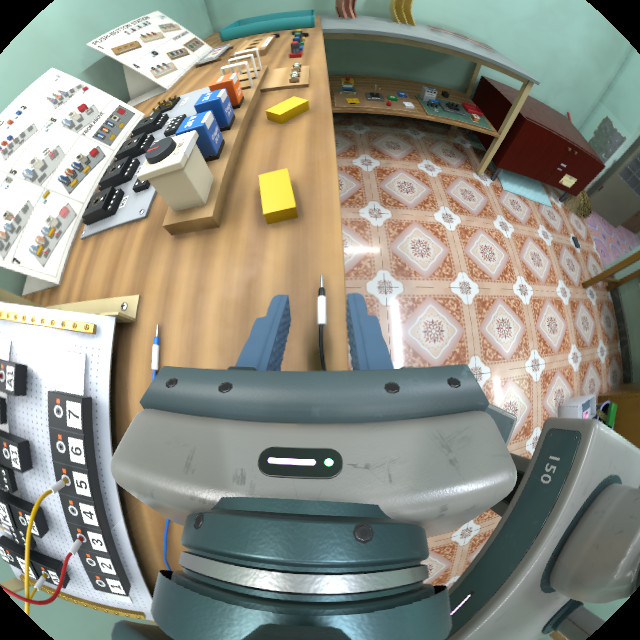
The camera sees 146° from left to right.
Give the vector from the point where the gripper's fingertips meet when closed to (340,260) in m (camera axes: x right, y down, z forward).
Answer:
(0.019, -0.042, 0.045)

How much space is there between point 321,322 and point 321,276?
1.53 inches

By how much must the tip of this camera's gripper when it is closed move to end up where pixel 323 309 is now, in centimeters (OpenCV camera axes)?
(0.4, 0.0, 2.9)

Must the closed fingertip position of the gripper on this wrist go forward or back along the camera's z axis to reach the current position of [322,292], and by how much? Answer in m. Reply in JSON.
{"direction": "forward", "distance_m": 0.033}

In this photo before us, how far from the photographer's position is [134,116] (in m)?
0.304

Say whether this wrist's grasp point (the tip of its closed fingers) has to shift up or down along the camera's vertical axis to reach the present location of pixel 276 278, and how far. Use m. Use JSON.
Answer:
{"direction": "up", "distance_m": 0.027}

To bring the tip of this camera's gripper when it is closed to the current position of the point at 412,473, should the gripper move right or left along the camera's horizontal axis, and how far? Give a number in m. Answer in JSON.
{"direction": "right", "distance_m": 0.022}

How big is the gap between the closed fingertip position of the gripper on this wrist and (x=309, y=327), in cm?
3.6

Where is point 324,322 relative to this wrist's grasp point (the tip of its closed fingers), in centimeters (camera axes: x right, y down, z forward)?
(0.5, 1.0, 2.7)

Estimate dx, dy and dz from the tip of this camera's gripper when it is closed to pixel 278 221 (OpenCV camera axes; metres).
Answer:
(-0.038, -0.084, 0.057)

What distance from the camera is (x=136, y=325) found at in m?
0.203

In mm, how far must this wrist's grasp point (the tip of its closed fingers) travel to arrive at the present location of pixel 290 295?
47

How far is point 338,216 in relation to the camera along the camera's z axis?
0.221 m

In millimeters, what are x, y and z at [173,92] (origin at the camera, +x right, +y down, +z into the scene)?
(-357, -554, 353)

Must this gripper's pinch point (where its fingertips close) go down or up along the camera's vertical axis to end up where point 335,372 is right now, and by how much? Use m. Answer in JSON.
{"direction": "down", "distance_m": 0.025}

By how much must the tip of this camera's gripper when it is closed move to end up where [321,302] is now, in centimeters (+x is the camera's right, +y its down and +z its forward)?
(0.2, -0.5, 3.0)

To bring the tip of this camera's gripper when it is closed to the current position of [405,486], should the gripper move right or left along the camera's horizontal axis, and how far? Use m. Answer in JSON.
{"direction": "right", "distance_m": 0.019}

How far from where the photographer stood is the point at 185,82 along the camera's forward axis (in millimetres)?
366
